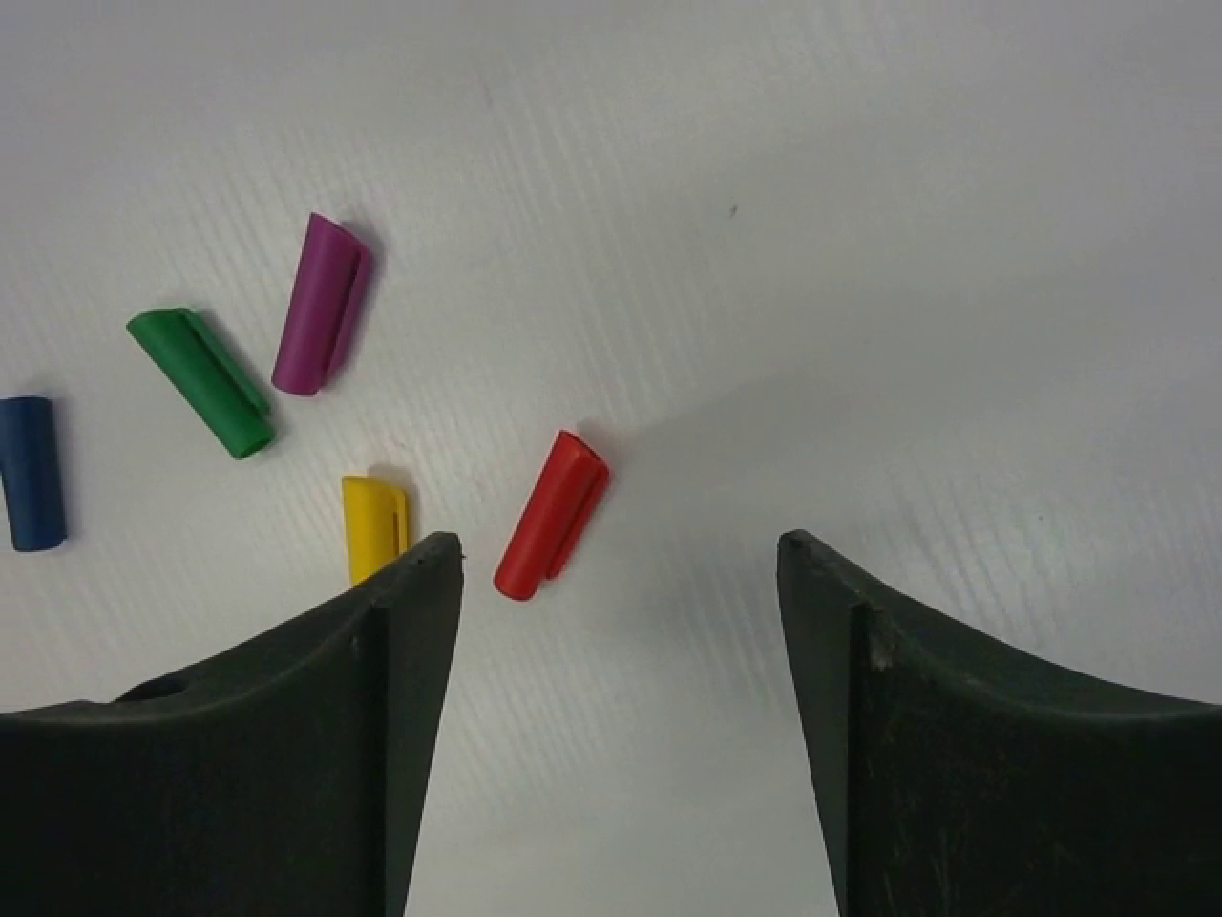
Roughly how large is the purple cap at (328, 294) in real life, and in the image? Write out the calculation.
Real size ≈ 4.0 cm
Endpoints: (305, 394), (344, 229)
Apparent size = √((344 - 305)² + (394 - 229)²) = 170 px
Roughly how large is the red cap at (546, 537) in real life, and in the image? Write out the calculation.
Real size ≈ 4.0 cm
Endpoints: (518, 599), (588, 448)
Apparent size = √((588 - 518)² + (599 - 448)²) = 166 px
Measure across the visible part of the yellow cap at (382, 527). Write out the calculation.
Real size ≈ 1.4 cm
Endpoints: (346, 530), (407, 525)
Apparent size = √((407 - 346)² + (530 - 525)²) = 61 px
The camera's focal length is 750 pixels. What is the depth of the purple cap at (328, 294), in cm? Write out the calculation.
Depth = focal length × real size / apparent size = 750 × 4.0 / 170 = 17.6 cm
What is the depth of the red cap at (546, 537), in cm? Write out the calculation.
Depth = focal length × real size / apparent size = 750 × 4.0 / 166 = 18.1 cm
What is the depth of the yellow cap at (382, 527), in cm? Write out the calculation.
Depth = focal length × real size / apparent size = 750 × 1.4 / 61 = 17.2 cm
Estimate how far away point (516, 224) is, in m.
0.171
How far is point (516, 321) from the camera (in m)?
0.175
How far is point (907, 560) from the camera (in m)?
0.170
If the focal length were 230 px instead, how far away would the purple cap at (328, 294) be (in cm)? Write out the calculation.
Depth = focal length × real size / apparent size = 230 × 4.0 / 170 = 5.4 cm
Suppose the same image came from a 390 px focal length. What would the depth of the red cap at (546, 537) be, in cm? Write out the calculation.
Depth = focal length × real size / apparent size = 390 × 4.0 / 166 = 9.4 cm
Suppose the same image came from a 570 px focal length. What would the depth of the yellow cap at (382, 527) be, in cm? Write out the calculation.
Depth = focal length × real size / apparent size = 570 × 1.4 / 61 = 13.1 cm
